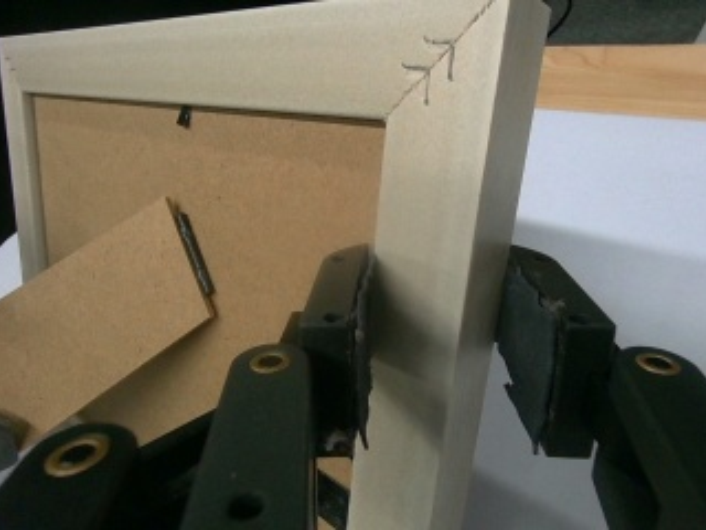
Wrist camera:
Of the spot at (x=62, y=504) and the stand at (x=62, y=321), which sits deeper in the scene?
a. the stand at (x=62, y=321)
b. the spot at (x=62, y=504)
a. the stand at (x=62, y=321)
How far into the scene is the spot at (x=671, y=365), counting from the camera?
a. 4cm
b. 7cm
b. 7cm
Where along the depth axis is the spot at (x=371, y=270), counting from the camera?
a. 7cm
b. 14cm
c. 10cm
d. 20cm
c. 10cm
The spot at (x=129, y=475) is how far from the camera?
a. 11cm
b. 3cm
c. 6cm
c. 6cm
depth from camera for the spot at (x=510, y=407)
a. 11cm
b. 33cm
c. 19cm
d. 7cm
c. 19cm
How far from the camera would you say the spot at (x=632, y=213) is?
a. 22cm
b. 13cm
a. 22cm
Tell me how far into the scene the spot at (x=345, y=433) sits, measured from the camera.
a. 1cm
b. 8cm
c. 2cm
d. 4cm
b. 8cm
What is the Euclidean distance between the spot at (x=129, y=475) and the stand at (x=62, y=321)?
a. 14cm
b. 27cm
a. 14cm
